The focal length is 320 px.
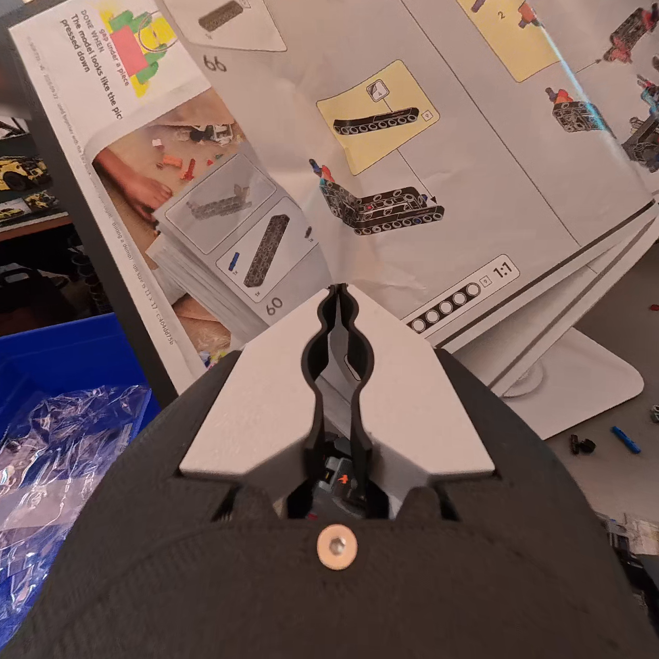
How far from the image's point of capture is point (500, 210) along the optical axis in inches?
6.34

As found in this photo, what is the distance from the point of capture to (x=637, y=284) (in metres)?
0.41

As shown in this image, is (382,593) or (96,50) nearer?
(382,593)

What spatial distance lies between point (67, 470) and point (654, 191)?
0.52m

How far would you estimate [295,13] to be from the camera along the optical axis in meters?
0.17

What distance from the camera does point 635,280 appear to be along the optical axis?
415mm

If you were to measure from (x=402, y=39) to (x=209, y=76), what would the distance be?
0.11 m

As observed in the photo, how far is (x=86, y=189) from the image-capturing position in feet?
0.67

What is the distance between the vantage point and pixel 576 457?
269 millimetres

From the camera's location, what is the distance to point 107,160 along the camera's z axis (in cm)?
18.9

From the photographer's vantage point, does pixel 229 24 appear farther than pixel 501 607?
Yes

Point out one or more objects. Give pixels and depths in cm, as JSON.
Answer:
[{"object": "blue bin", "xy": [49, 358], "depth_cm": 38.2}, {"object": "white stand", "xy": [555, 378], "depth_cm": 32.3}, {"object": "blue pin", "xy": [625, 439], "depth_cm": 26.8}, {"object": "Lego instruction booklet", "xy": [392, 136], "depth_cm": 16.6}, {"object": "printed sheet", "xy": [90, 73], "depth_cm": 20.5}]

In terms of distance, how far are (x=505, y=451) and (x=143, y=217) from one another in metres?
0.21

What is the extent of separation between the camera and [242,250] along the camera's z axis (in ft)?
0.59

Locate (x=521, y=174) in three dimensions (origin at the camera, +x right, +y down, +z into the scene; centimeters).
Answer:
(10.0, -8.1, 16.3)

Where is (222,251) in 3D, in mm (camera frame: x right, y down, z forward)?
(-59, -45, 182)

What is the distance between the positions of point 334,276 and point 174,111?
143 mm

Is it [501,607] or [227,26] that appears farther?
[227,26]
